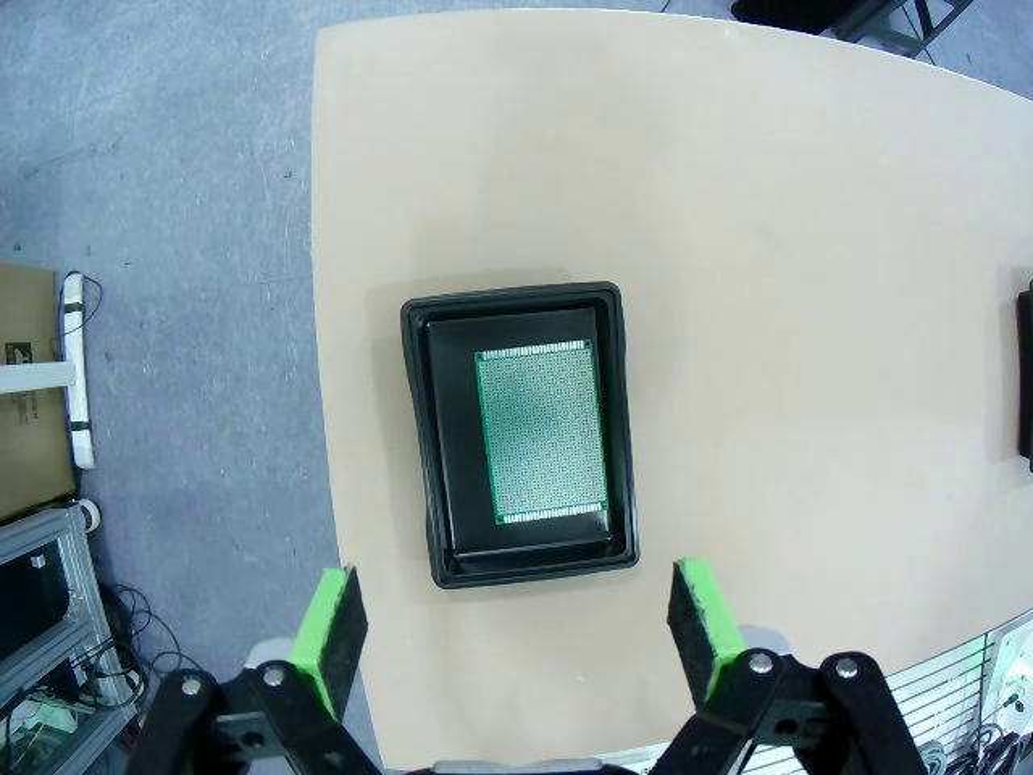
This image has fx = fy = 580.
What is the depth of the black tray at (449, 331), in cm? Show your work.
True span ≈ 19.0 cm
Edges: (508, 290), (540, 579)
Apparent span = sqrt((540 - 508)^2 + (579 - 290)^2) = 291 px
Distance from the camera = focal length * true span / apparent span = 580 * 19.0 / 291 = 37.9 cm
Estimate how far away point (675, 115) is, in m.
0.388
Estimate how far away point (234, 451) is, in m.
1.250
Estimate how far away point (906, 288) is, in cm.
41.3
